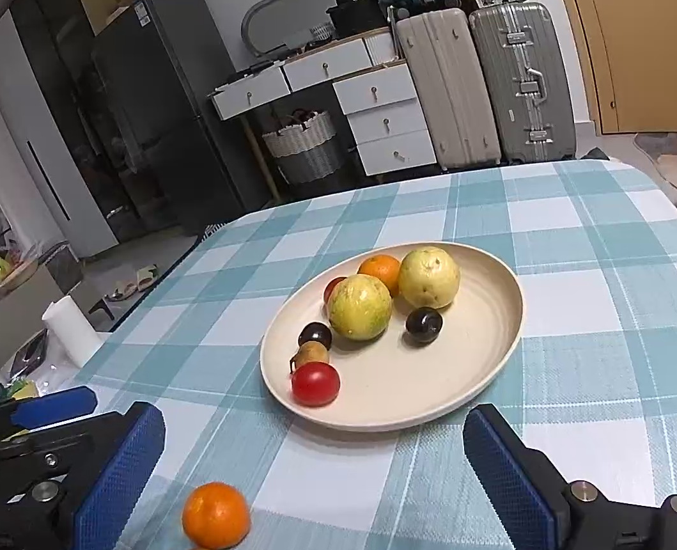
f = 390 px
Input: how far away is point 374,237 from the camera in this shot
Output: 45.2 cm
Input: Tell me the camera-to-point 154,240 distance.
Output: 262.9 cm
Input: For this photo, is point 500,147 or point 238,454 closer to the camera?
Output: point 238,454
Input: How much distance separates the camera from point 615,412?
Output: 17.4 cm
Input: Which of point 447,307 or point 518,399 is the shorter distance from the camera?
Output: point 518,399
